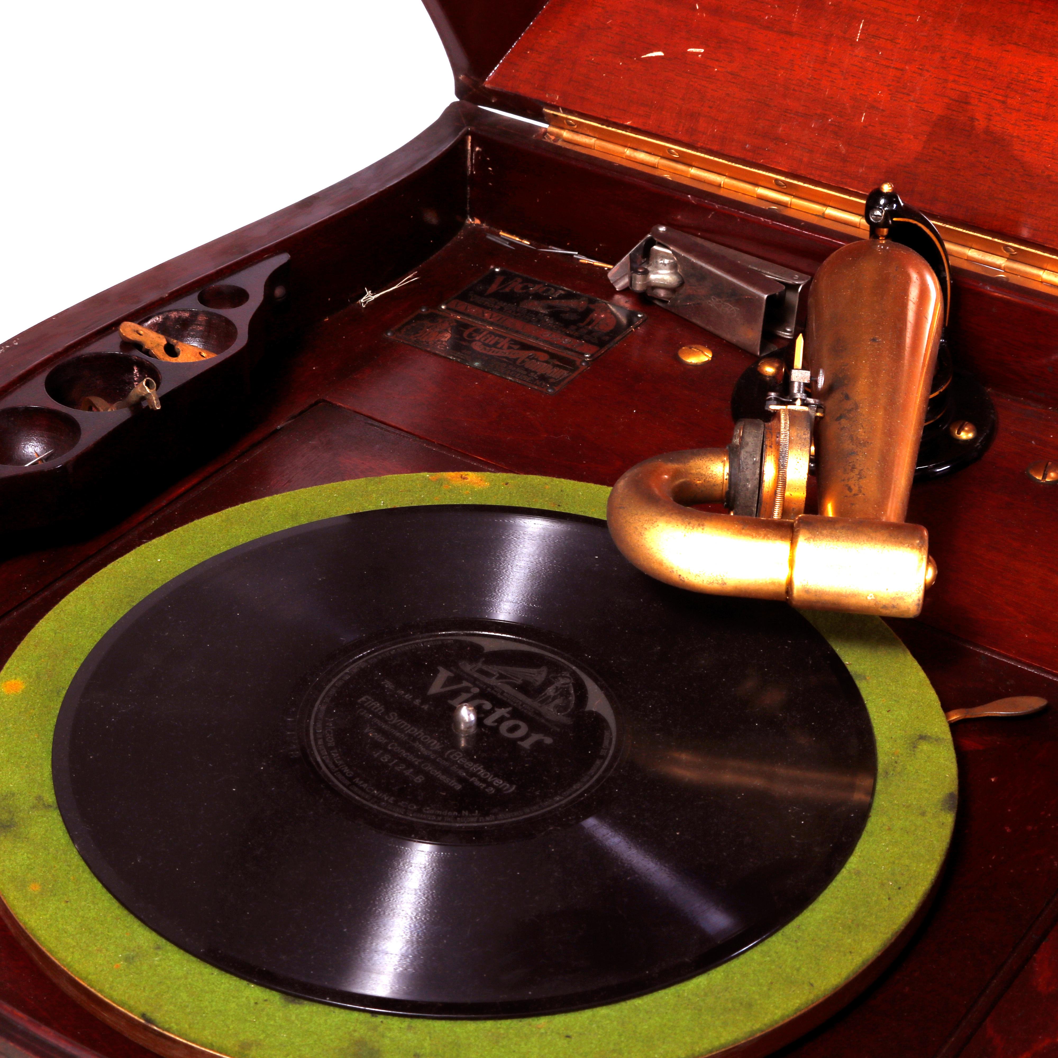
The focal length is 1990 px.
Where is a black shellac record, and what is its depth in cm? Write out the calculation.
Pixel: (434, 823)
Edges: (53, 753), (872, 779)
Span in pixels = sqrt((872 - 53)^2 + (779 - 753)^2) = 819 px
Actual span: about 25.0 cm
Distance from the camera = focal length * actual span / span in pixels = 1990 * 25.0 / 819 = 60.7 cm
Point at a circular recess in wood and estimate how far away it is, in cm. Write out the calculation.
Pixel: (99, 378)
Edges: (45, 386), (157, 368)
Span in pixels = sqrt((157 - 45)^2 + (386 - 368)^2) = 113 px
Actual span: about 4.4 cm
Distance from the camera = focal length * actual span / span in pixels = 1990 * 4.4 / 113 = 77.5 cm
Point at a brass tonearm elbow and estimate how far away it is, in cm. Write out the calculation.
Pixel: (846, 435)
Edges: (728, 594), (938, 238)
Span in pixels = sqrt((938 - 728)^2 + (594 - 238)^2) = 413 px
Actual span: about 12.9 cm
Distance from the camera = focal length * actual span / span in pixels = 1990 * 12.9 / 413 = 62.2 cm
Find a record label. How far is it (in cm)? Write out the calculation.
Pixel: (446, 762)
Edges: (306, 726), (615, 732)
Span in pixels = sqrt((615 - 306)^2 + (732 - 726)^2) = 309 px
Actual span: about 9.6 cm
Distance from the camera = focal length * actual span / span in pixels = 1990 * 9.6 / 309 = 61.8 cm
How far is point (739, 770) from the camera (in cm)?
60.6
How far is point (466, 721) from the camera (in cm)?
61.7
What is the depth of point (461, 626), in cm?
65.9
